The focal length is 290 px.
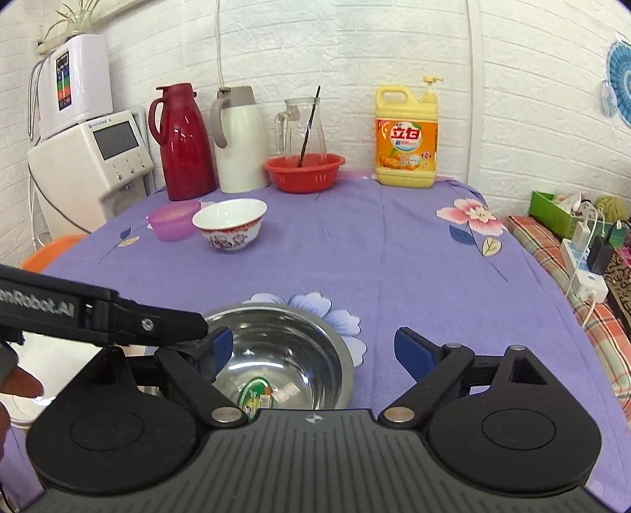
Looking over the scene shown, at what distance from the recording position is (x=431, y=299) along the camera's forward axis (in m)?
0.299

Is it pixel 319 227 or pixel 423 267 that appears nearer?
pixel 423 267

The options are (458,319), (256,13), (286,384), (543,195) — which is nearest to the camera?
(286,384)

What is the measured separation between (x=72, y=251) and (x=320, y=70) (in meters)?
0.714

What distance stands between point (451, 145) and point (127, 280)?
0.773 metres

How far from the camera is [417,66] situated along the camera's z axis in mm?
588

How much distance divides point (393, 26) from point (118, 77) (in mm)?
863

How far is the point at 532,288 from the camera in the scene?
11.37 inches

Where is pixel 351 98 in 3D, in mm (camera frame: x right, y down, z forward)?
(89, -398, 662)

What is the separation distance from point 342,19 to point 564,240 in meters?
0.748

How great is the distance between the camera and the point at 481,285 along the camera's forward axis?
1.008ft

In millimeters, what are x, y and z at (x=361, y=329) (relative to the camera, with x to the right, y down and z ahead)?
(43, 68, 270)

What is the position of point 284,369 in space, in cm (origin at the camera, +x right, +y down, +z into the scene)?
(-2.5, 9.1, 22.7)

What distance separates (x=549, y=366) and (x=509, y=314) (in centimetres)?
7.9

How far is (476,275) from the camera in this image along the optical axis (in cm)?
32.7

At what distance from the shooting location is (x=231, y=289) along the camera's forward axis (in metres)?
0.337

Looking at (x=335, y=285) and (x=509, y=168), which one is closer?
(x=335, y=285)

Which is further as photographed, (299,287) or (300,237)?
(300,237)

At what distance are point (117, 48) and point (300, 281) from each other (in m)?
1.005

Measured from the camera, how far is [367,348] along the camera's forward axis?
24.9 centimetres

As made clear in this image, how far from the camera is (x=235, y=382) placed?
8.75 inches

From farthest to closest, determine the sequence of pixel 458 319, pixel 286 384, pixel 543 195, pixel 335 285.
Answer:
pixel 543 195 > pixel 335 285 > pixel 458 319 > pixel 286 384

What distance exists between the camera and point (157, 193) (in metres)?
0.761
